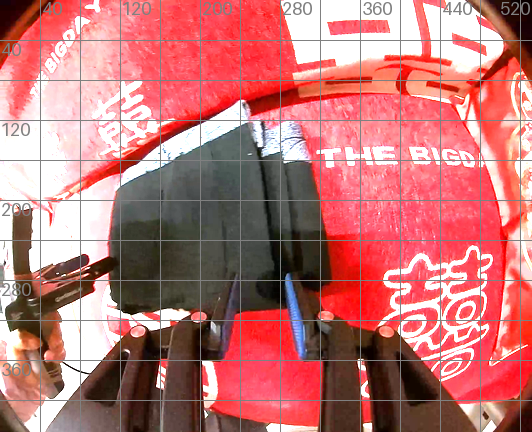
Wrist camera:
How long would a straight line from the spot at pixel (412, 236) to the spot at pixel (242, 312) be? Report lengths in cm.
20.2
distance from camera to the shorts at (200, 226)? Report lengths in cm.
18.4
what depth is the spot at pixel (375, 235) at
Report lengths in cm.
18.6
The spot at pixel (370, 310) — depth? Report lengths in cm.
17.0
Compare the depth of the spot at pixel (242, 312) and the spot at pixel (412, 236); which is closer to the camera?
spot at pixel (412, 236)
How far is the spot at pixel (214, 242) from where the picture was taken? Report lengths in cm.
17.7
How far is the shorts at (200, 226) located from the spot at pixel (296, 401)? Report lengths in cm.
23.1
